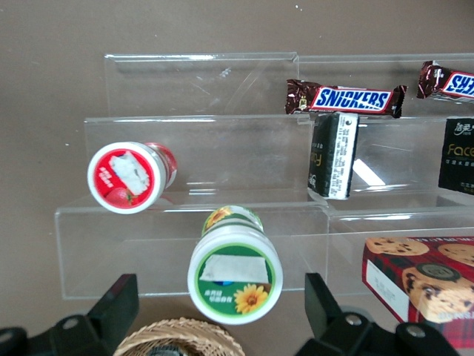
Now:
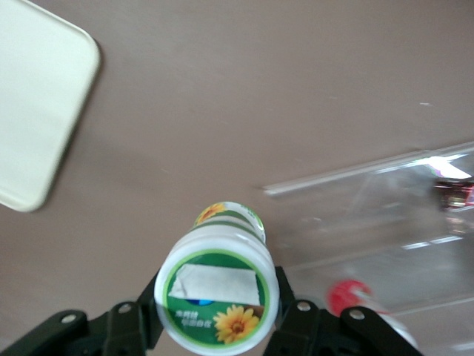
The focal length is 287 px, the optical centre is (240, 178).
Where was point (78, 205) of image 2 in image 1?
out of view
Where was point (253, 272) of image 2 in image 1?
moved
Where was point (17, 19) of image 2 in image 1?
out of view
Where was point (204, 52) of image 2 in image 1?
out of view
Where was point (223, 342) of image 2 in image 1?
moved
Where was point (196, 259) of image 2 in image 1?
moved
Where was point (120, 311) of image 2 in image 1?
on the gripper
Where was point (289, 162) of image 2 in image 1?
[145, 33]
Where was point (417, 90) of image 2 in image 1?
out of view
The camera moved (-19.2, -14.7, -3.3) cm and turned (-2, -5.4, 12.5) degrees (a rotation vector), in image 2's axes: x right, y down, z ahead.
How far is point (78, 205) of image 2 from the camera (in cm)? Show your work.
Same point in image 1: out of view, so can't triangulate
Depth ≈ 41.0 cm
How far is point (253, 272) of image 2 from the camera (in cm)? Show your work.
Same point in image 1: it moved, so can't triangulate
Depth ≈ 12.0 cm
